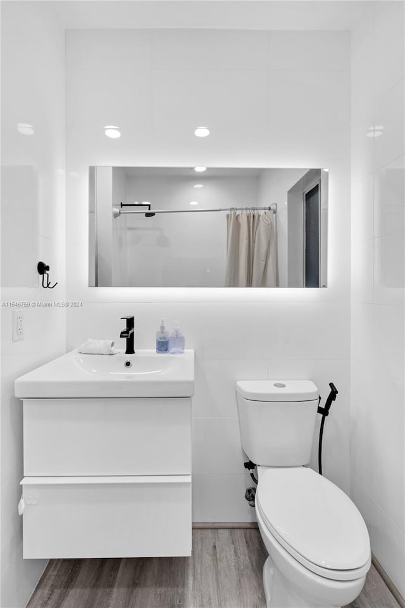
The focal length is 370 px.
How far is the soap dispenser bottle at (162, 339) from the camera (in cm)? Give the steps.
Endpoints: (162, 320), (162, 353)
Actual size: about 15.4 cm
Size in pixels = 353 - 320 = 33 px
Depth = focal length * actual size / size in pixels = 370 * 15.4 / 33 = 172.7 cm
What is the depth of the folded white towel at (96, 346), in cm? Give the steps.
Endpoints: (78, 348), (119, 350)
Actual size: about 18.2 cm
Size in pixels = sqrt((119 - 78)^2 + (350 - 348)^2) = 41 px
Depth = focal length * actual size / size in pixels = 370 * 18.2 / 41 = 164.2 cm
